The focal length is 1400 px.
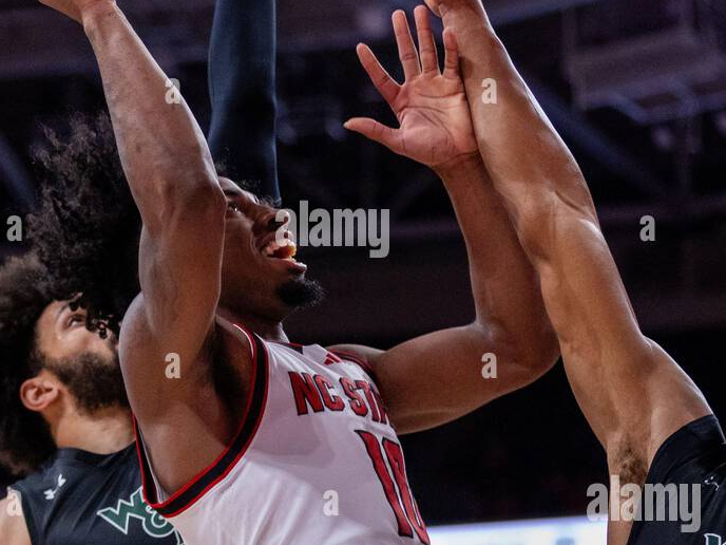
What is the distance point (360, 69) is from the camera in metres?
11.0

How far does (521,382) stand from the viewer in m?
3.26

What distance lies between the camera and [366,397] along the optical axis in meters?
2.82

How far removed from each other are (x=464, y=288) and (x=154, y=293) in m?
11.0

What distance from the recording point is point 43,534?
125 inches

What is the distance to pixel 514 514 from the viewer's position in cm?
1208

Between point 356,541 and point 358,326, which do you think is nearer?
point 356,541

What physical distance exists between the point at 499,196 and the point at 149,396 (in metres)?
1.14

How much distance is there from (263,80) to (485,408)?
33.0ft

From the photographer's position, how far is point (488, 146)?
128 inches

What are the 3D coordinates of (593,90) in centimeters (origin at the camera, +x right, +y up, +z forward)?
(166, 131, 1014)

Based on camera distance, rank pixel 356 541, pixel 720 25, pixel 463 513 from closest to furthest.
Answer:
pixel 356 541 < pixel 720 25 < pixel 463 513

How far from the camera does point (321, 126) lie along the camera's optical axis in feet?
37.9

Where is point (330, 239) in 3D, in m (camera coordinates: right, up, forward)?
(-0.30, 0.30, 12.85)

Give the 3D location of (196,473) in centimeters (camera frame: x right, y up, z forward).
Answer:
(-30, -36, 250)

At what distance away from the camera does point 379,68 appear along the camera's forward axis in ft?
11.4

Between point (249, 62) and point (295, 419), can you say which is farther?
point (249, 62)

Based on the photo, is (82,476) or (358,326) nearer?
(82,476)

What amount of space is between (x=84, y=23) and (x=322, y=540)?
109 cm

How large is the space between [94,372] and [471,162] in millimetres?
1062

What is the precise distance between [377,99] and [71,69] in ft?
8.07

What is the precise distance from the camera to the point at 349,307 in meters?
13.7

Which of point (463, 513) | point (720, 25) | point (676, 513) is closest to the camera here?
point (676, 513)
